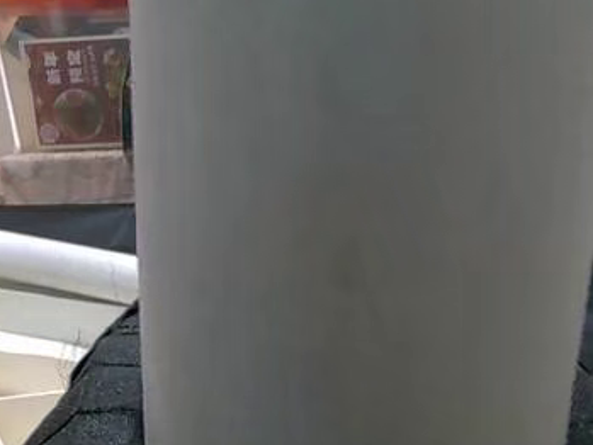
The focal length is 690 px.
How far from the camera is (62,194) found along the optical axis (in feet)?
3.680

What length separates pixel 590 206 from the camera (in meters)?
0.059

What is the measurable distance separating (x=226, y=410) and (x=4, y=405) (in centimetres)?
30.3

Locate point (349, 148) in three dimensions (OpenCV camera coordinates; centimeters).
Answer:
(0.4, -0.5, 5.2)

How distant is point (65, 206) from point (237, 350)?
0.720m

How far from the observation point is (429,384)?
0.055 meters

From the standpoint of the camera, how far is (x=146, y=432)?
5.9 cm

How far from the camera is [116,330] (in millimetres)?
81

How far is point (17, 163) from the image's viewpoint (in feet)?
3.669

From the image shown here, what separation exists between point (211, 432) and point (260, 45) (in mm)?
30

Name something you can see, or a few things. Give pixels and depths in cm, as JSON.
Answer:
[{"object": "leg", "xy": [364, 247], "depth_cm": 5.3}]

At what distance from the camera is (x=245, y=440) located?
0.054m

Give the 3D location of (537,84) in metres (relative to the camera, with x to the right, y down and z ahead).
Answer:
(0.018, -0.010, 0.053)

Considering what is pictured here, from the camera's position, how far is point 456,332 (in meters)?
0.055
